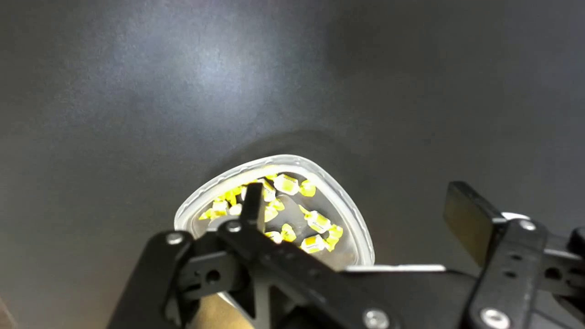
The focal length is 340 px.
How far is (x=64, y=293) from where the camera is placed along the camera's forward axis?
461 mm

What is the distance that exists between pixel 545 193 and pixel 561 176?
0.073ft

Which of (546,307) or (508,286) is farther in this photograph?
(546,307)

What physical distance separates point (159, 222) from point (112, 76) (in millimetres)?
169

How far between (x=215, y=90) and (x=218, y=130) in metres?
0.040

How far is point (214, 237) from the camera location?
116mm

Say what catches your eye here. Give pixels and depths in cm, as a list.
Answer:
- box (354, 221): 35.1 cm
- candy (316, 222): 34.8 cm

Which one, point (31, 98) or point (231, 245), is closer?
point (231, 245)

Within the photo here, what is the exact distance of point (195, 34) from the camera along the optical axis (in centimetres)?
29.6

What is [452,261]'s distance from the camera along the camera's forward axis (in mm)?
384

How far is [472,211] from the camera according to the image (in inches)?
5.43

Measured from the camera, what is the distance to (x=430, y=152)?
1.075ft

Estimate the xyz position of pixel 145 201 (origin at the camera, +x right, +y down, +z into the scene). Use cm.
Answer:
(-16.9, 4.1, 38.1)

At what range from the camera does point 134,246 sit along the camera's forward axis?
413 millimetres

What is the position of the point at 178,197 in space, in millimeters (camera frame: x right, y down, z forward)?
(-129, 36, 375)

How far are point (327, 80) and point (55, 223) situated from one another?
365 mm

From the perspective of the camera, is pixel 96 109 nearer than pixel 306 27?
No

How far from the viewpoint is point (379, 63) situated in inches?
11.61
